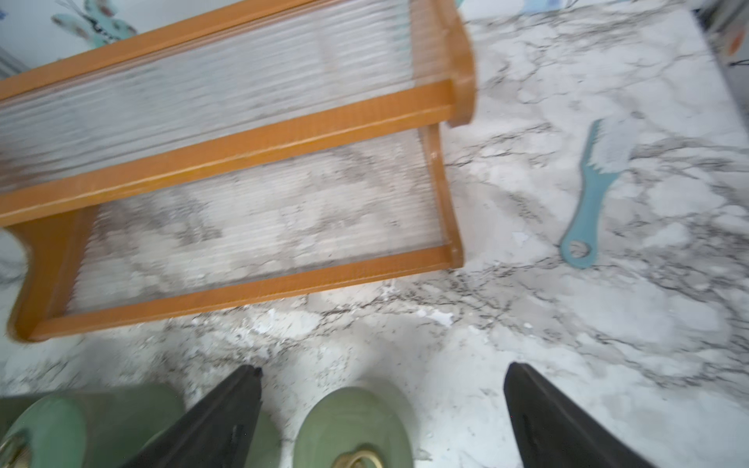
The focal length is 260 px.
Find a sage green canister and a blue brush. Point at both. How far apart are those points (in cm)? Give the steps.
Sage green canister: at (79, 429), depth ≈ 17.5 cm
Blue brush: at (612, 139), depth ≈ 26.2 cm
Gap across the image ≈ 48.4 cm
Depth gap = 26.2 - 17.5 = 8.7 cm
Straight-line distance = sqrt(gap across the image^2 + depth gap^2) = sqrt(48.4^2 + 8.7^2) = 49.2 cm
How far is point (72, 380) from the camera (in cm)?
29.0
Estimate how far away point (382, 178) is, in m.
0.308
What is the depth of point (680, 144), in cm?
26.3
